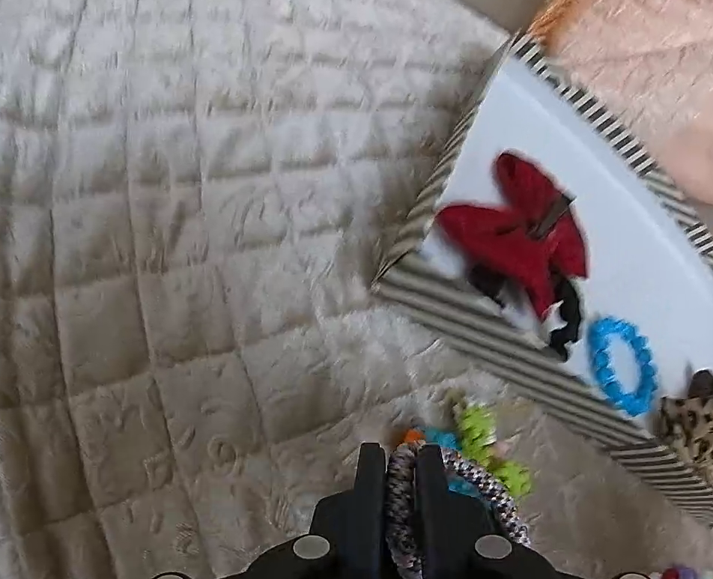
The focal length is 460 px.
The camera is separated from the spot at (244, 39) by 8 inches.
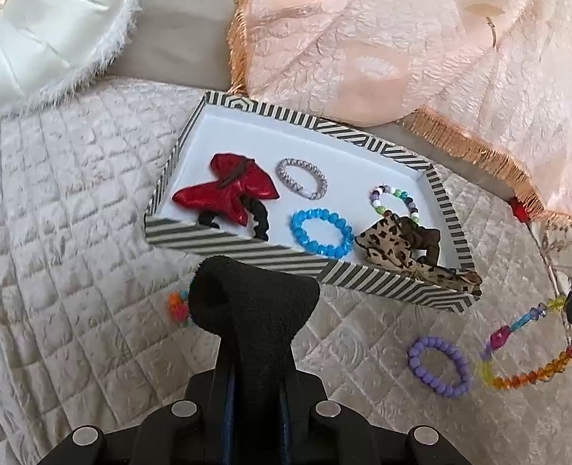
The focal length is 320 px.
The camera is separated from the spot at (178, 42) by 18 inches.
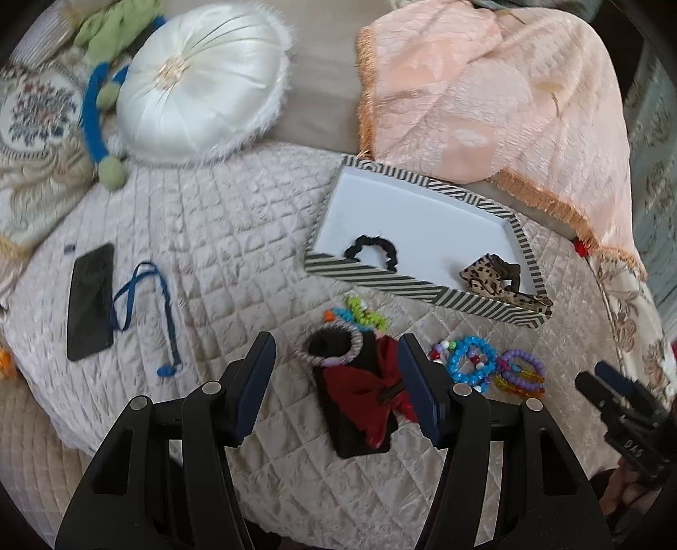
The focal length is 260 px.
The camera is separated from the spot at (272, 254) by 12 inches.
